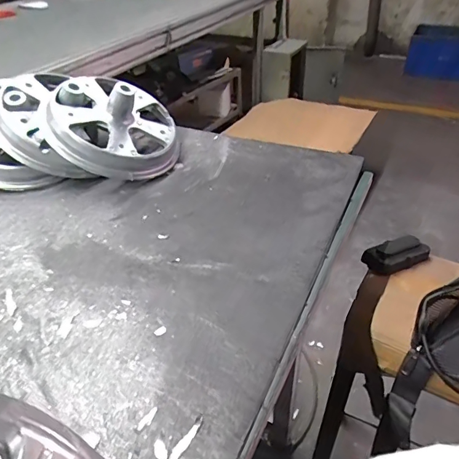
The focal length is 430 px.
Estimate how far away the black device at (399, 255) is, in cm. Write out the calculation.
Edges: (367, 266), (426, 245)
Actual size ≈ 9.8 cm
Size in pixels = √((426 - 367)² + (266 - 245)²) = 63 px
Distance from the camera = focal length · actual size / size in pixels = 430 · 9.8 / 63 = 66.9 cm
